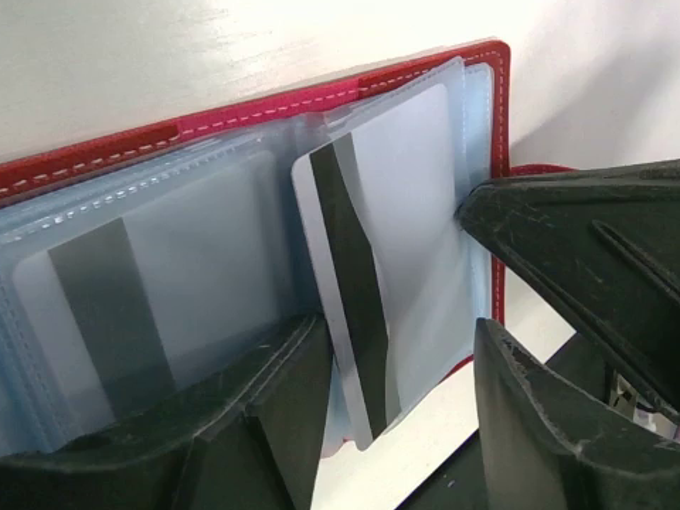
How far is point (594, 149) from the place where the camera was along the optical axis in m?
0.227

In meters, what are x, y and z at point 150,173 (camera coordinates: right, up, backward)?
(-0.033, 0.014, -0.112)

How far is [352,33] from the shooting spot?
13.6 centimetres

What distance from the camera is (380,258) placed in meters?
0.152

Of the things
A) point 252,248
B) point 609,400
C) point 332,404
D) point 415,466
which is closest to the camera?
point 252,248

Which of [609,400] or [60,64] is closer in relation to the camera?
[60,64]

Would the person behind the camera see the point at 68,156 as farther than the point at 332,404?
No

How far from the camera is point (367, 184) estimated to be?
0.142m

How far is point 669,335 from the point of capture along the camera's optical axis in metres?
0.149

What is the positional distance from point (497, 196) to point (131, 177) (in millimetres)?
93

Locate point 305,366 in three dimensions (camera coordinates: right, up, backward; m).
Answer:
(-0.006, -0.021, -0.120)

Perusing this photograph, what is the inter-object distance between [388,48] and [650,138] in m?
0.170

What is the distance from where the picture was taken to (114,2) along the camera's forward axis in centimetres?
10.4

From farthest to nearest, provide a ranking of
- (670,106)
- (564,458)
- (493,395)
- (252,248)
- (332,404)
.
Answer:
(670,106) > (332,404) > (252,248) > (493,395) > (564,458)

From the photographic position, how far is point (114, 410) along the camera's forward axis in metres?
0.121

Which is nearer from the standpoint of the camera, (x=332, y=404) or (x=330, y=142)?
(x=330, y=142)

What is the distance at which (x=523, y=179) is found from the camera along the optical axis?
0.167 meters

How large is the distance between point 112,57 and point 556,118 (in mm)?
146

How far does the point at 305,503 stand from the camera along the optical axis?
11.7cm

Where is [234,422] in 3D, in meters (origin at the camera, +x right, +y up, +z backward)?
(-0.014, -0.023, -0.086)

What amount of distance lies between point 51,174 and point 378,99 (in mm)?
72

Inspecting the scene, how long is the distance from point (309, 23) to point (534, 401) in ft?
0.288
